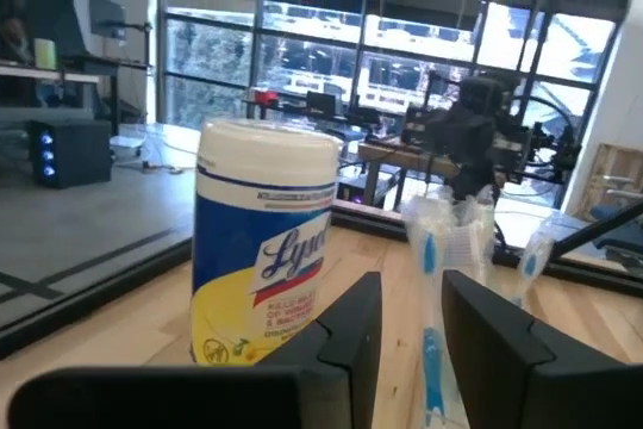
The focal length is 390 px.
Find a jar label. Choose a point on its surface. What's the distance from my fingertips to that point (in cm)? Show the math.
Where the fingertips would meet: pixel (415, 285), depth ≈ 11.0 cm
Jar label: pixel (263, 281), depth ≈ 28.5 cm
Forward = object depth − fingertip depth = 28.5 − 11.0 = 17.5 cm
Right of the fingertips ≈ -9.6 cm
Down from the fingertips ≈ 2.8 cm
Straight-line distance = √(forward² + right² + down²) = √(17.5² + (-9.6)² + 2.8²) = 20.2 cm
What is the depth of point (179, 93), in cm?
504.2
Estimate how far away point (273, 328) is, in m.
0.301
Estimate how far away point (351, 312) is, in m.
0.077
